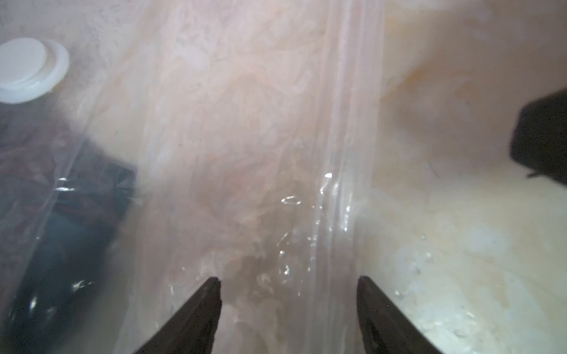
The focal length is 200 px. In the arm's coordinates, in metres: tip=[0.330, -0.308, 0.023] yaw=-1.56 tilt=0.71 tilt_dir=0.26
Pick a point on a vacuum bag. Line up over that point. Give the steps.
Vacuum bag: at (245, 122)
Spot straight below the gripper: (290, 280)
Gap right in the picture ≈ -0.027 m
Gap up in the picture ≈ 0.087 m
Picture right, in the arm's axes = (cos(yaw), sin(yaw)) = (cos(-1.56), sin(-1.56)) = (0.011, -1.000)
Picture up, in the arm's axes = (-sin(yaw), cos(yaw)) = (1.000, 0.011)
Move = gap right · picture right + gap up · picture up = -0.027 · (0.011, -1.000) + 0.087 · (1.000, 0.011) = (0.087, 0.028) m
Goal = tip + move = (0.330, -0.308) + (0.087, 0.028) = (0.417, -0.280) m
Distance to move = √(0.087² + 0.028²) = 0.091 m
Already lined up (within 0.02 m)? 0.091 ≥ 0.02, so no
